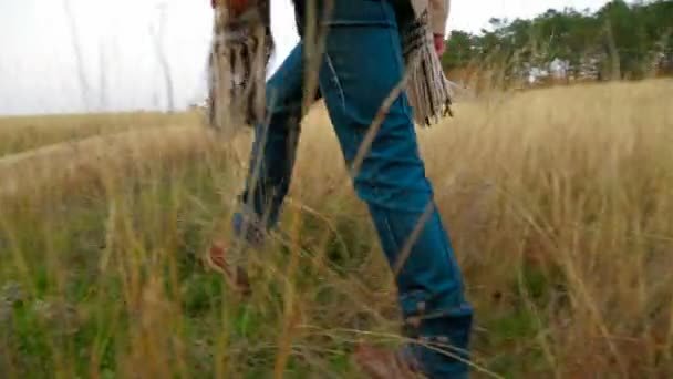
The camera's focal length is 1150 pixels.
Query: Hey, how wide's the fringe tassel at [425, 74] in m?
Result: It's about 0.08 metres across.
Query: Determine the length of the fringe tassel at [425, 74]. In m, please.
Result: 0.24 metres or so.
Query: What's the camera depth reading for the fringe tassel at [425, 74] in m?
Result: Its depth is about 2.58 metres.
